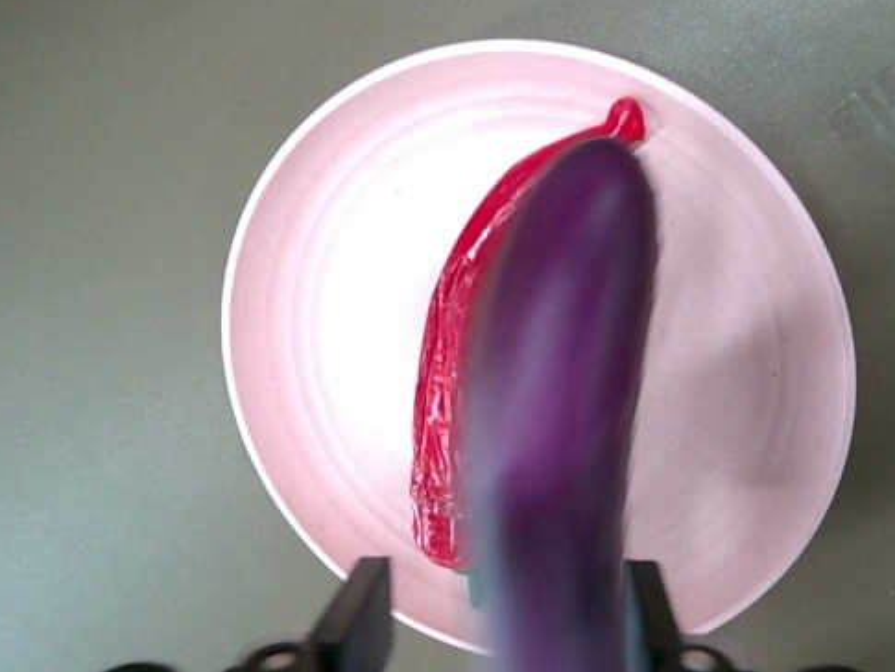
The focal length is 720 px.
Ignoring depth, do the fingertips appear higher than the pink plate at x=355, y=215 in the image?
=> no
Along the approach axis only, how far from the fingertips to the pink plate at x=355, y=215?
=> around 0.075 m
